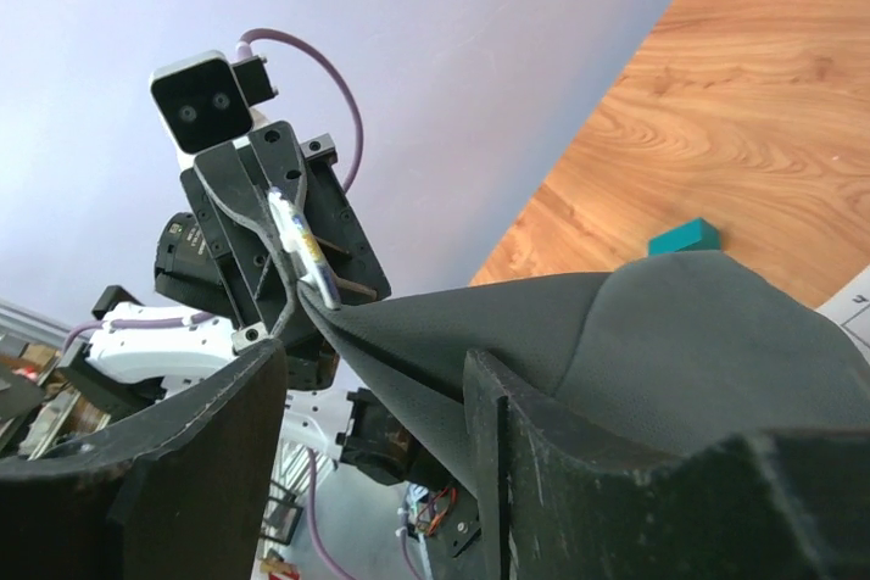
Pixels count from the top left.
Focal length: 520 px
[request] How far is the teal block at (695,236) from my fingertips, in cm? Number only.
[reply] 38
